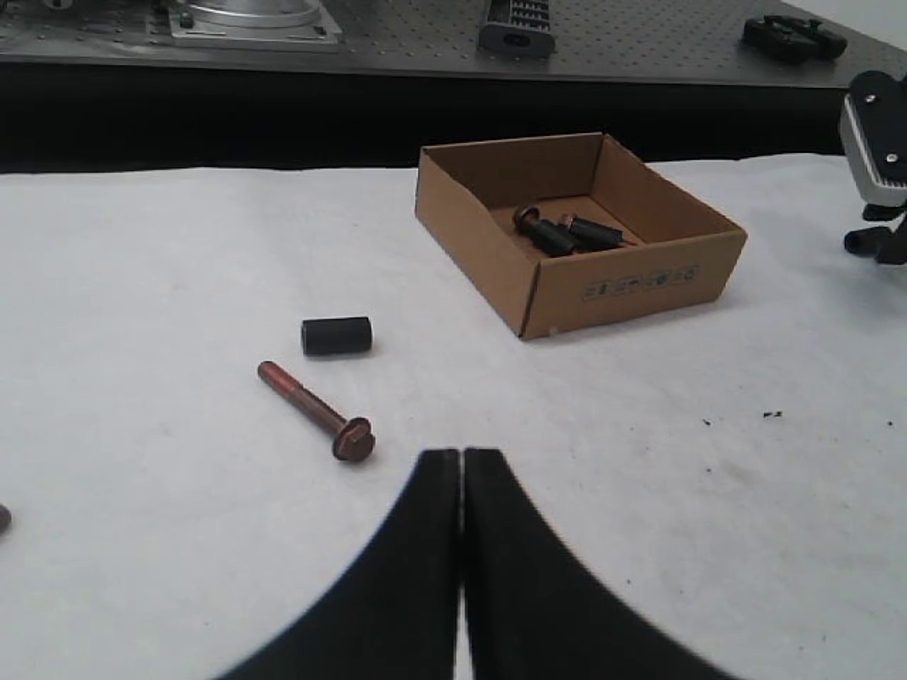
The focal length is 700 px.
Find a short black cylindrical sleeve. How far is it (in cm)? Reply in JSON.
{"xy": [336, 335], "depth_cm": 34.3}
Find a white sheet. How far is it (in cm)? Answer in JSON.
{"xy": [142, 254], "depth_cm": 39.6}
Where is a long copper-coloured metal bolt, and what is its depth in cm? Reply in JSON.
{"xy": [313, 411], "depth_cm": 30.3}
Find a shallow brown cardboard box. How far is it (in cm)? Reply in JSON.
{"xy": [638, 284], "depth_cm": 39.6}
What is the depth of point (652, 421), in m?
0.342
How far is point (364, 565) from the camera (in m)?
0.081
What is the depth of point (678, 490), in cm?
30.8
